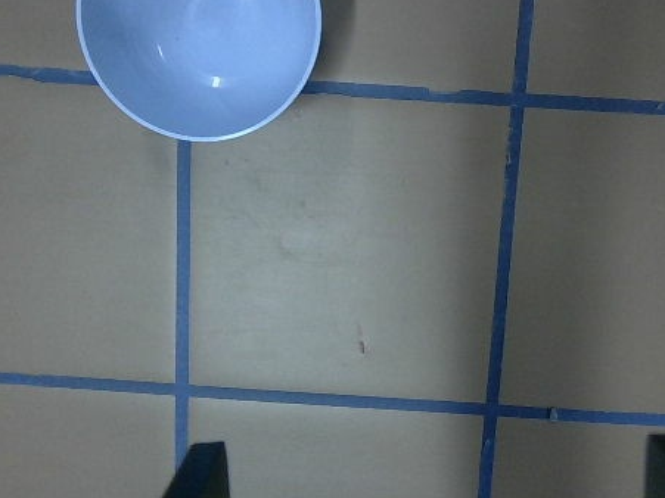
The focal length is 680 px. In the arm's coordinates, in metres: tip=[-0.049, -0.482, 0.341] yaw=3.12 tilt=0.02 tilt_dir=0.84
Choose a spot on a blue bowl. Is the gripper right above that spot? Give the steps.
Blue bowl: at (199, 13)
Spot straight below the gripper: (404, 226)
Offset right in the image: about -0.139 m
Offset up in the image: about 0.154 m
Image right, in the arm's axes = (cos(yaw), sin(yaw)) = (cos(3.12), sin(3.12)) = (-1.000, 0.022)
Image up, in the arm's axes = (-sin(yaw), cos(yaw)) = (-0.022, -1.000)
Move = offset right * image right + offset up * image up = -0.139 * (-1.000, 0.022) + 0.154 * (-0.022, -1.000) = (0.136, -0.157) m
Target = tip + move = (-0.049, -0.482) + (0.136, -0.157) = (0.087, -0.639) m
Distance to move = sqrt(0.136^2 + (-0.157)^2) = 0.208 m
Lined up (within 0.02 m)? 0.208 >= 0.02, so no
